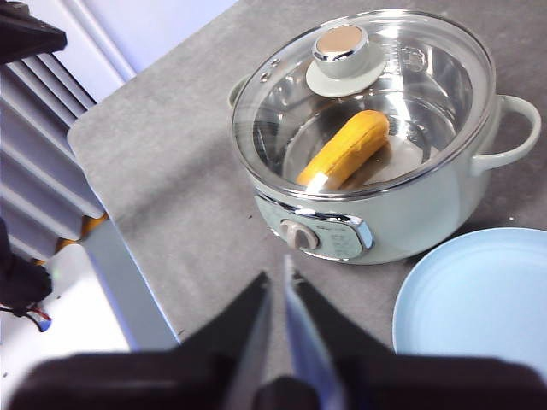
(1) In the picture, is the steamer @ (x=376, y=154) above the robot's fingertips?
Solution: Yes.
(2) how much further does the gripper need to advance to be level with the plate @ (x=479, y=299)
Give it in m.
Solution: Roughly 0.178 m.
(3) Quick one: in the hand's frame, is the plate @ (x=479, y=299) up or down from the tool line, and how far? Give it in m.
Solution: Down: 0.134 m.
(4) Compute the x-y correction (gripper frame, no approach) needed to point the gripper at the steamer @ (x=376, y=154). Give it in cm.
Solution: Right: 10.4 cm / down: 2.8 cm.
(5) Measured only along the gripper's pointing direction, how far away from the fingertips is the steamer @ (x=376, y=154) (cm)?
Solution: Roughly 29.1 cm.
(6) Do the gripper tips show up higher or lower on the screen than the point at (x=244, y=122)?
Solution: Lower.
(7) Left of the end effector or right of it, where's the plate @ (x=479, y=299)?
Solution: Right.
